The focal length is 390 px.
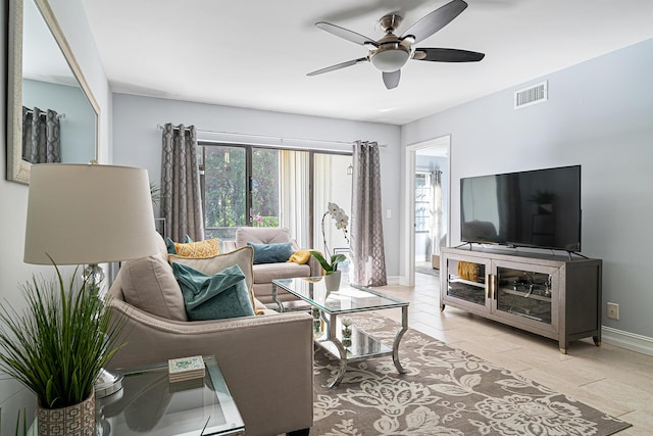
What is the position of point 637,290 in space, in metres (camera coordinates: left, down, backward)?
(-2.55, 0.60, -3.19)

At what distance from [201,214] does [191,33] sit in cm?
237

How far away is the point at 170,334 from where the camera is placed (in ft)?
5.24

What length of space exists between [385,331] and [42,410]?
309 centimetres

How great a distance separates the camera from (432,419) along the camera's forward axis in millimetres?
2115

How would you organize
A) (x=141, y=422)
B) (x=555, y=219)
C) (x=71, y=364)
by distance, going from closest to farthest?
(x=71, y=364) → (x=141, y=422) → (x=555, y=219)

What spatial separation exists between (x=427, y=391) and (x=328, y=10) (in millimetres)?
2617

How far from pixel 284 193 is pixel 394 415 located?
13.3 ft

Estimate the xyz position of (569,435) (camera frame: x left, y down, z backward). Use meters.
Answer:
(-1.22, 1.09, -1.94)

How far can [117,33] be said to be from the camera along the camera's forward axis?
10.0 feet

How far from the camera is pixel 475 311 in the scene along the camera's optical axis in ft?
13.2

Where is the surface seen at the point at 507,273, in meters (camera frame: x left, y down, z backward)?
(-1.71, 0.52, -3.67)

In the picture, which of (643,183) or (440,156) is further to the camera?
(440,156)

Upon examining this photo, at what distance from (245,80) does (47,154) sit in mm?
2850

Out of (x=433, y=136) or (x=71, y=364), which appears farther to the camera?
(x=433, y=136)

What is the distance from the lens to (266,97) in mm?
4754

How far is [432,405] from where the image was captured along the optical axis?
226 cm

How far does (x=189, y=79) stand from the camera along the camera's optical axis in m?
4.11

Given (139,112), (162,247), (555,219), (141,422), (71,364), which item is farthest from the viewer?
(139,112)

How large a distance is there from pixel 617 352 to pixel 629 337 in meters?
0.19

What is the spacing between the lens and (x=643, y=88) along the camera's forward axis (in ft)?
10.3

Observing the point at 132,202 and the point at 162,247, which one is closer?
the point at 132,202

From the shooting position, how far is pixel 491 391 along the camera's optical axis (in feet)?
7.99
